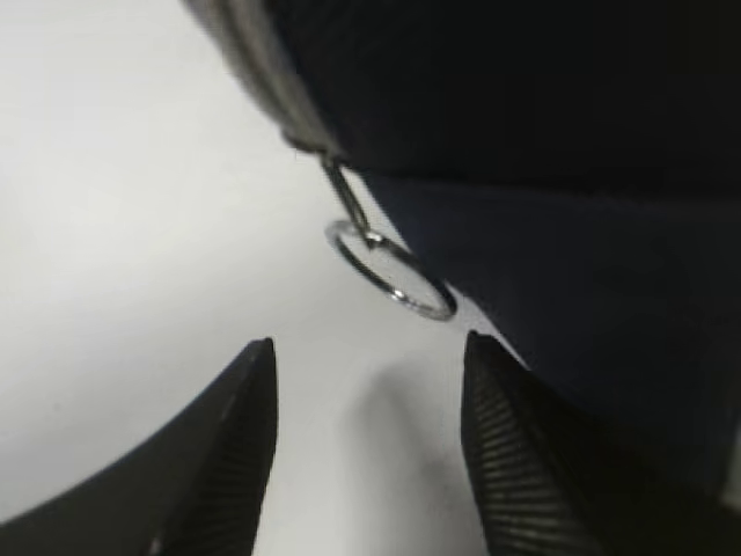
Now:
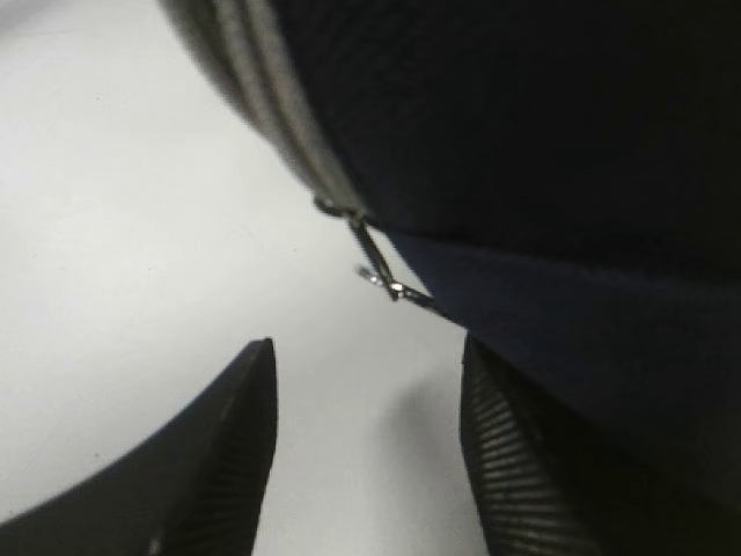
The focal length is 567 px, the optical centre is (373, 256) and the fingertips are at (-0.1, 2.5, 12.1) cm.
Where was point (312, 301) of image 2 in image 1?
[289, 253]
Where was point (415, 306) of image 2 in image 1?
[394, 259]
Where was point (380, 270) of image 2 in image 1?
[355, 217]
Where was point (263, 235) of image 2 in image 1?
[243, 181]
